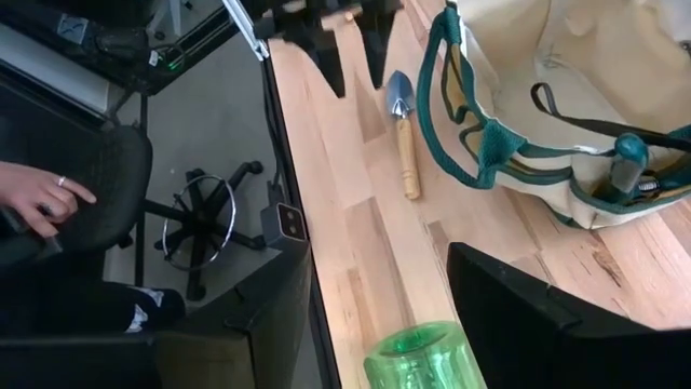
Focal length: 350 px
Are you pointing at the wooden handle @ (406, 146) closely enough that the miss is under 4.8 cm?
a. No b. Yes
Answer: a
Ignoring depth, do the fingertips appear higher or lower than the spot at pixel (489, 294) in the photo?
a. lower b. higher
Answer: b
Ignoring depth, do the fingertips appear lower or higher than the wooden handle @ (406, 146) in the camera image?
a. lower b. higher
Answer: a
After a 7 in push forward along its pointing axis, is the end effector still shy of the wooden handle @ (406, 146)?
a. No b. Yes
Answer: b
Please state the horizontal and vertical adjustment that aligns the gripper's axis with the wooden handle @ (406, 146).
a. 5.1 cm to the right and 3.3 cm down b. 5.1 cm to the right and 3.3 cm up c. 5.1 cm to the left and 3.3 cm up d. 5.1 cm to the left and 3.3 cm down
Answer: a
